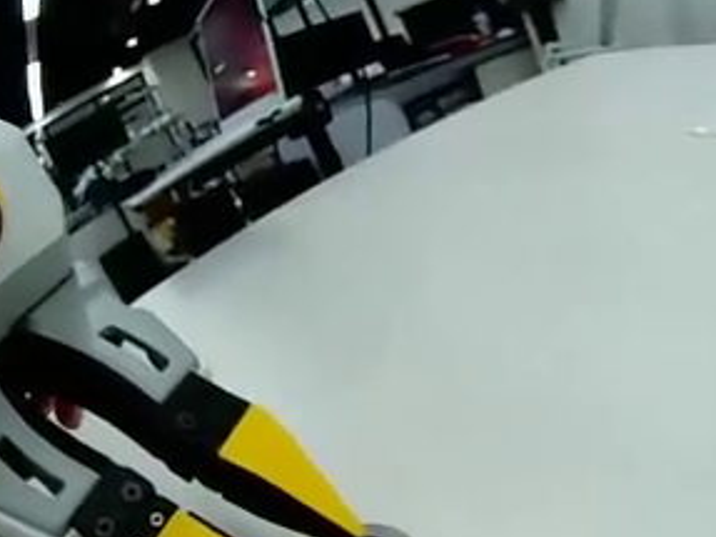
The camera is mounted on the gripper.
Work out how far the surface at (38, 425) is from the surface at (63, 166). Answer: 333.7 centimetres.
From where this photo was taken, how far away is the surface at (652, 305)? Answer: 20.6 centimetres.
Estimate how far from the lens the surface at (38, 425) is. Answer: 12.7 centimetres.
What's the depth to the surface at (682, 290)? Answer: 20.6 centimetres.
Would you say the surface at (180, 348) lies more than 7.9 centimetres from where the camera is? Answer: Yes.
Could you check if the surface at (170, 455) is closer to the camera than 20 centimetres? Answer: Yes.
